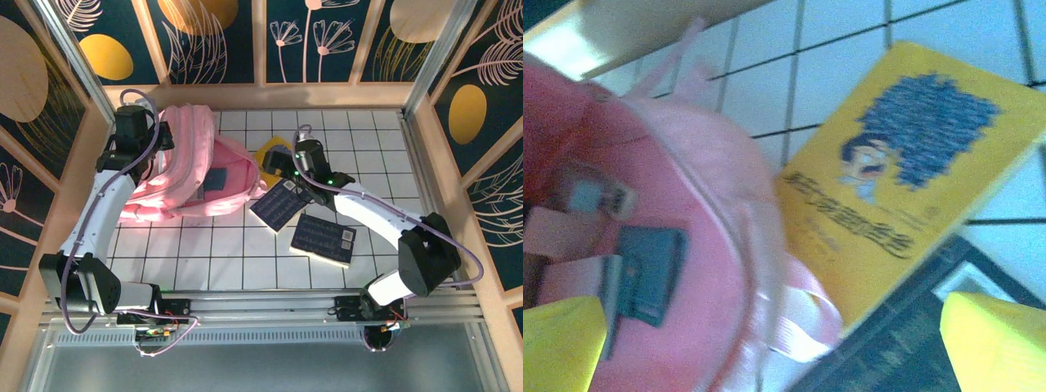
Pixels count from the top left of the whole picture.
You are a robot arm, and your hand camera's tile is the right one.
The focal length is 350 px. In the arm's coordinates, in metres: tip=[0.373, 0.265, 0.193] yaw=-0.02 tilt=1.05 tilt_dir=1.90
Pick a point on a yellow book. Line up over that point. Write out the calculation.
Yellow book: pixel (905, 172)
Where the gripper would land: (911, 343)
Offset right in the picture ≈ 0.022 m
Offset up in the picture ≈ 0.113 m
Picture right, in the arm's axes = (cos(yaw), sin(yaw)) = (cos(-0.02), sin(-0.02)) = (1.000, -0.020)
Picture up, in the arm's axes = (-sin(yaw), cos(yaw)) = (0.020, 1.000)
Move = offset right · picture right + offset up · picture up = 0.022 · (1.000, -0.020) + 0.113 · (0.020, 1.000) = (0.024, 0.113) m
Target = tip + move = (0.373, 0.265) + (0.024, 0.113) = (0.397, 0.378) m
Distance to move = √(0.024² + 0.113²) = 0.116 m
Lined up already (within 0.02 m)? 0.116 ≥ 0.02, so no
